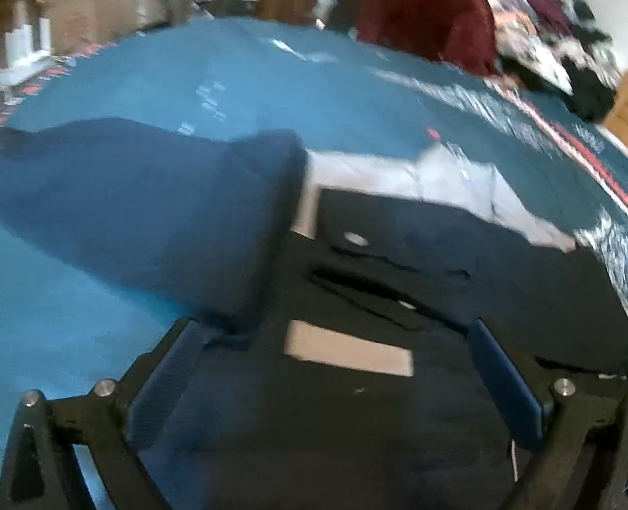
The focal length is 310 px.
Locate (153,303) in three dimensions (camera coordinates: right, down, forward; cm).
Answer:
(-10.8, 3.3, 18.8)

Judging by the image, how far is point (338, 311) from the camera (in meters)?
0.214

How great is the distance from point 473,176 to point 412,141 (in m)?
0.106

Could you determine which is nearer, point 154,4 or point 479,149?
point 479,149

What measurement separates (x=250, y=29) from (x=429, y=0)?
32.54 inches

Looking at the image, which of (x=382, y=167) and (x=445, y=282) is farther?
(x=382, y=167)

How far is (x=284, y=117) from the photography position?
0.382m

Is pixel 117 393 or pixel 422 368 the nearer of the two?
pixel 117 393

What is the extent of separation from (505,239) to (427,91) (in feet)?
1.690

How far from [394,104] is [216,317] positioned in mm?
502

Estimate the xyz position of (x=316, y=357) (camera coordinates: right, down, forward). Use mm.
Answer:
(1, 65, 189)

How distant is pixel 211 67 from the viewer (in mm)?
446

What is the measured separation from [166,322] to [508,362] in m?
0.187

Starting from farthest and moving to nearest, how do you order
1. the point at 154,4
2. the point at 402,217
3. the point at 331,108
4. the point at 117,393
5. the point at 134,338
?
the point at 154,4 > the point at 331,108 > the point at 402,217 > the point at 134,338 > the point at 117,393

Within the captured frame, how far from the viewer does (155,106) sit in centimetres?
33.4

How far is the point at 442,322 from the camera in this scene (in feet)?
0.729

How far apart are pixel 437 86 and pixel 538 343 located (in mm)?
749

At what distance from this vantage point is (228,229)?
8.62 inches

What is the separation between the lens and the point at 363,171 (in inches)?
13.31

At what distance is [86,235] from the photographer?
0.646 ft

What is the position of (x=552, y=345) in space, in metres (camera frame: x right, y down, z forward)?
(0.214, 0.087, 0.213)

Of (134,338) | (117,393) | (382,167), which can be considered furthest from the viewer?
(382,167)

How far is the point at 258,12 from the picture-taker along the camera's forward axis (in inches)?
55.62
